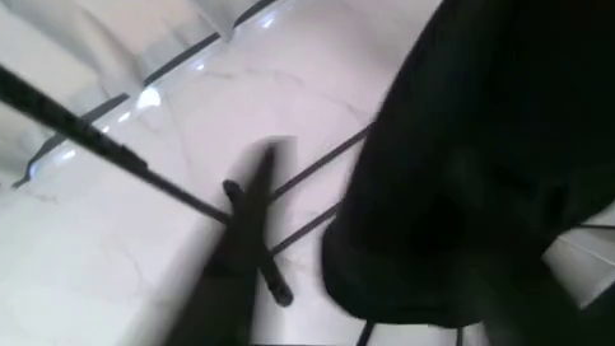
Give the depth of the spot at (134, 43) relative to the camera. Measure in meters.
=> Around 1.45 meters
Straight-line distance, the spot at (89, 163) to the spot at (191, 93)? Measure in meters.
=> Around 0.44 meters
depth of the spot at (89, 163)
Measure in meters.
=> Around 1.49 meters
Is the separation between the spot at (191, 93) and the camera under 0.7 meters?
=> No
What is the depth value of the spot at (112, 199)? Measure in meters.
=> Around 1.39 meters
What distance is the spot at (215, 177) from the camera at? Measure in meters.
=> Around 1.29 meters
